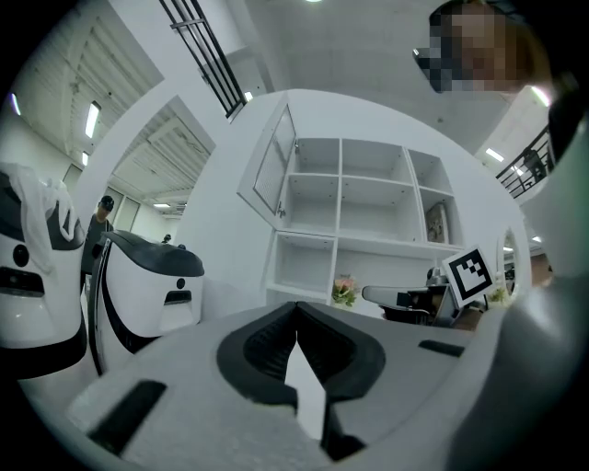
closer to camera: the door @ (271, 170) or the surface at (192, 178)?
1) the door @ (271, 170)
2) the surface at (192, 178)
=> 1
Do you think the surface at (179, 269) or the surface at (225, 223) is closer to the camera?
1) the surface at (225, 223)
2) the surface at (179, 269)
=> 2
how far away is the surface at (179, 269) from the door @ (271, 170)
1) 35.4 cm
2) 62.4 cm
3) 20.1 cm
4) 11.4 cm
=> 2
